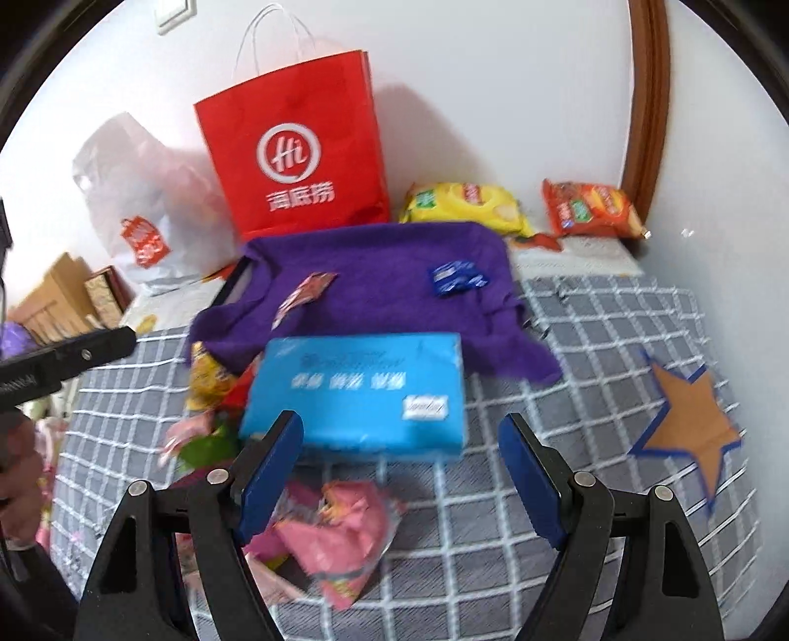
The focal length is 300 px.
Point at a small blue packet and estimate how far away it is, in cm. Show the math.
Pixel: (453, 276)
Endpoints: (432, 282), (479, 271)
Apparent span = √((479 − 432)² + (282 − 271)²) = 48 px
Actual span ≈ 5.2 cm
Depth = focal length × actual span ÷ apparent span = 300 × 5.2 ÷ 48 = 32.5 cm
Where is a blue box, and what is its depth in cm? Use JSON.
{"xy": [365, 397], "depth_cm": 19.1}
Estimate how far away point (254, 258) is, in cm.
37.7
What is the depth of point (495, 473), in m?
0.202
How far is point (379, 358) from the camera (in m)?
0.209
